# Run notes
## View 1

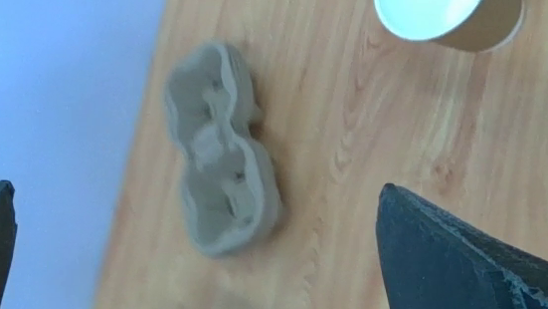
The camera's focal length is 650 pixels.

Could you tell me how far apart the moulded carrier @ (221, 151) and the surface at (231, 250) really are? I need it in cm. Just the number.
9.5
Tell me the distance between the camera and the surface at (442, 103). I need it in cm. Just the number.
54.9
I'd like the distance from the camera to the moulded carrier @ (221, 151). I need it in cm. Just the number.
62.4
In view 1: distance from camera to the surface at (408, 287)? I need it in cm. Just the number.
13.3
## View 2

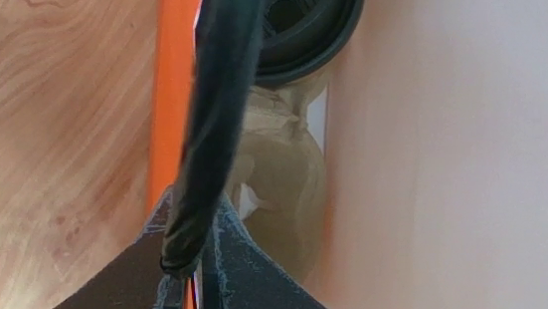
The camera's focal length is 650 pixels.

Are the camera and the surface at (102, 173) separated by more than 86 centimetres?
No.
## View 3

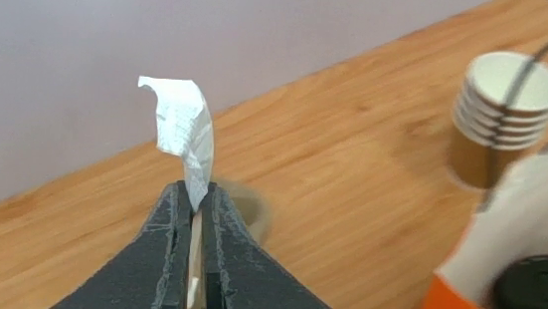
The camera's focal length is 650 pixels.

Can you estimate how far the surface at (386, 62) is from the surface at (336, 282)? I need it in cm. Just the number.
36.1
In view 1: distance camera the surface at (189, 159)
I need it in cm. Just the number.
65.3
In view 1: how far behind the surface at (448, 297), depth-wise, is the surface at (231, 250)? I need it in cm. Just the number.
49.1
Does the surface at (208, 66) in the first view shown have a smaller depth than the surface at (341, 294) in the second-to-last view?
No.
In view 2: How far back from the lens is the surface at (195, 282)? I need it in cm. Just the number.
9.4
